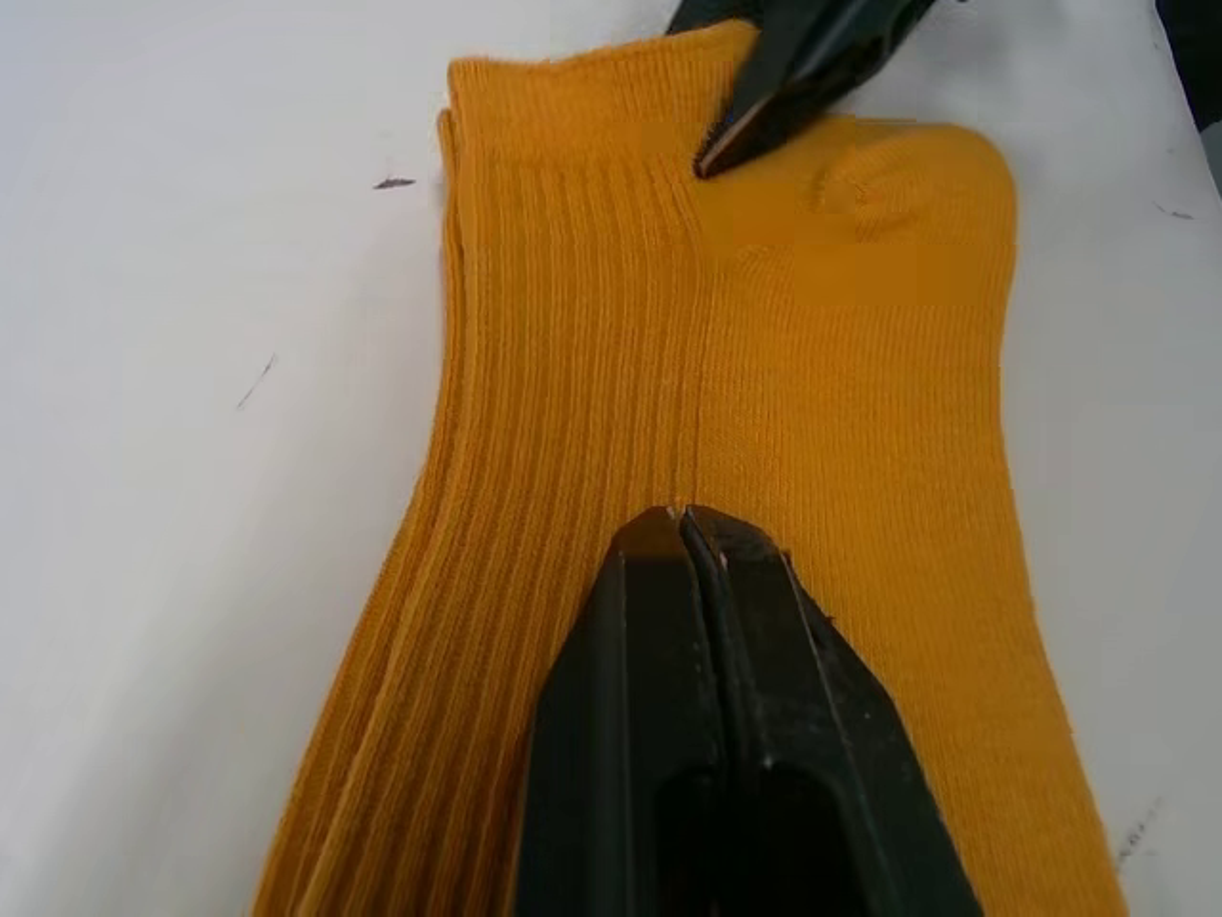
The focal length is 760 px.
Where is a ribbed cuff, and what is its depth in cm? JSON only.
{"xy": [646, 96], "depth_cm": 13.3}
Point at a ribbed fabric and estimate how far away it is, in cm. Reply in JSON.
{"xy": [766, 342], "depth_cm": 11.8}
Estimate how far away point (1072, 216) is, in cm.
14.0
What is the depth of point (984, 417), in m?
0.109
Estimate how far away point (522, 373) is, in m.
0.109
